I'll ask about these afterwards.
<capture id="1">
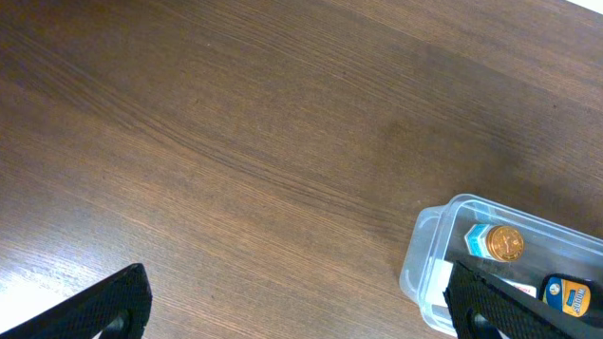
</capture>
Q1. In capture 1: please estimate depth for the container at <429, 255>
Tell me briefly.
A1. About 11.9 inches.

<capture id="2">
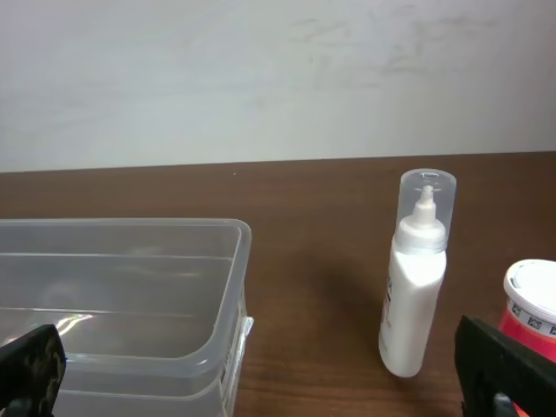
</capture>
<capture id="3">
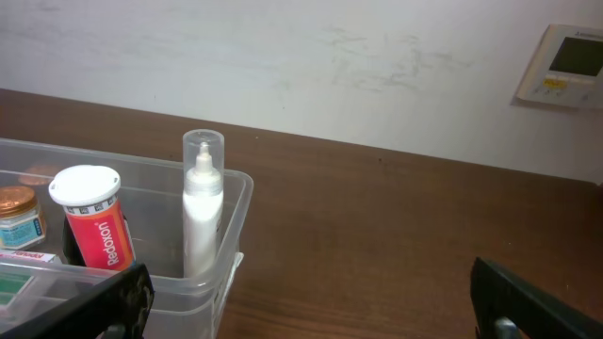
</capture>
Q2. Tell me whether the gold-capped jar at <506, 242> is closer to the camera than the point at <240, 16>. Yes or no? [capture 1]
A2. Yes.

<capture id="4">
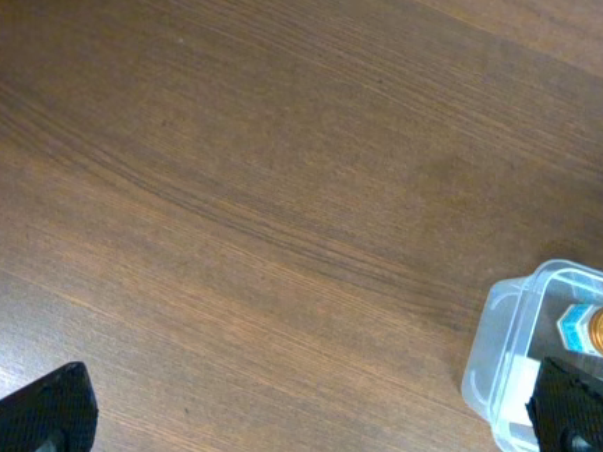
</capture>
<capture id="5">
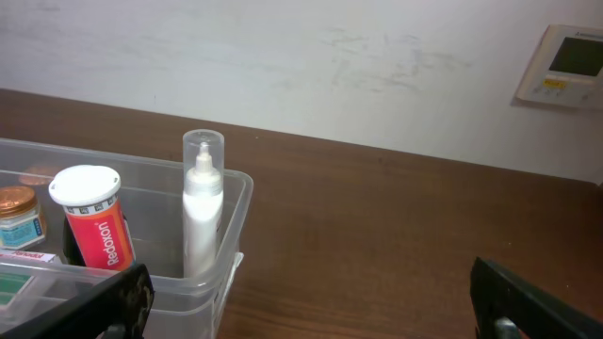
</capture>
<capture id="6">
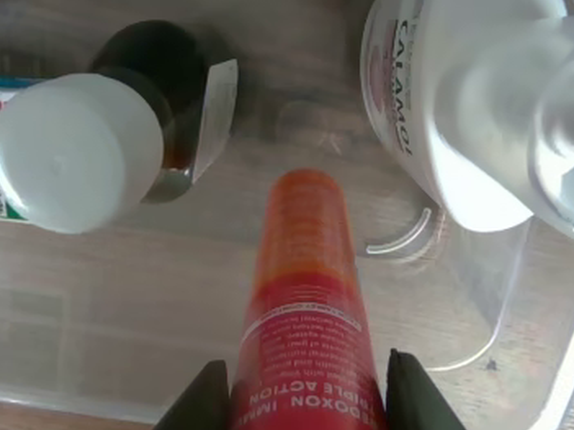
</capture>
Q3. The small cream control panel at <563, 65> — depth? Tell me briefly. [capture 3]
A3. About 20.4 inches.

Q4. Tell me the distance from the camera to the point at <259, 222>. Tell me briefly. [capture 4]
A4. Looks like 15.7 inches.

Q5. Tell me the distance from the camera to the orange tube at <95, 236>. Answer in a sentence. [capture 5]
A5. The camera is 7.2 inches from the orange tube at <95, 236>.

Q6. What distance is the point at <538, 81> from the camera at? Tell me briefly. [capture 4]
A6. 16.5 inches.

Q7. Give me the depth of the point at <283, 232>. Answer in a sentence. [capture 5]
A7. I'd estimate 14.6 inches.

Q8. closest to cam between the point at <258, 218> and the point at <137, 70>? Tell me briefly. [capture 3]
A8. The point at <258, 218>, it seems.

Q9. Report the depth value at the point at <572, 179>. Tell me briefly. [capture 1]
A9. Approximately 16.2 inches.

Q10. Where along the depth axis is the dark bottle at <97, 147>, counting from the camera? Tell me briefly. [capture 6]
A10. About 3.9 inches.

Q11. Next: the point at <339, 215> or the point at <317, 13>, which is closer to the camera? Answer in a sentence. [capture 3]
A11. The nearer one is the point at <339, 215>.

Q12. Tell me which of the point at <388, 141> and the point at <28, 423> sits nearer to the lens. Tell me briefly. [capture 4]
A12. Should be the point at <28, 423>.

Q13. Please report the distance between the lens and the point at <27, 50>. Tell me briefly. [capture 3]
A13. 23.7 inches from the camera.

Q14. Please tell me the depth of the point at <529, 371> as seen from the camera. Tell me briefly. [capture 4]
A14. About 14.1 inches from the camera.

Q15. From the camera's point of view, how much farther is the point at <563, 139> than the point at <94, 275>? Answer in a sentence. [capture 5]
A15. Depth difference is 16.1 inches.

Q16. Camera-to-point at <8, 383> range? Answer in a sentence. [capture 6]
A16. It's about 10.3 inches away.

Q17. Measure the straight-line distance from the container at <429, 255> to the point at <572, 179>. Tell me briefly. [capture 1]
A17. Best guess: 10.8 inches.

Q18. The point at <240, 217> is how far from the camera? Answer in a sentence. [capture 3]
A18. It's about 9.5 inches away.

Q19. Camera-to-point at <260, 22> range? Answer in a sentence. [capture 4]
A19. The depth is 16.7 inches.

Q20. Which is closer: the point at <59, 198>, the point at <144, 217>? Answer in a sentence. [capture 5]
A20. The point at <59, 198> sits closer.

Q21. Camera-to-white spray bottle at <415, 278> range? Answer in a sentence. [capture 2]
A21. I'd estimate 9.0 inches.

